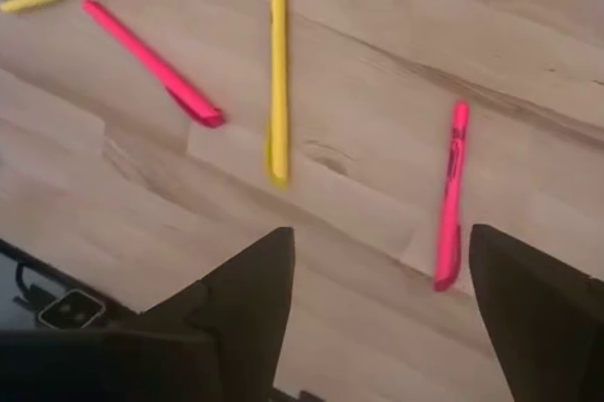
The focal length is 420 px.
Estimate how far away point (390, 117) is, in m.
0.281
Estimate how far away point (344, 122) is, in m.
0.291
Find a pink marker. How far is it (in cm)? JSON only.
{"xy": [199, 108], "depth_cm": 31.0}
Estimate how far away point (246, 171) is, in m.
0.329
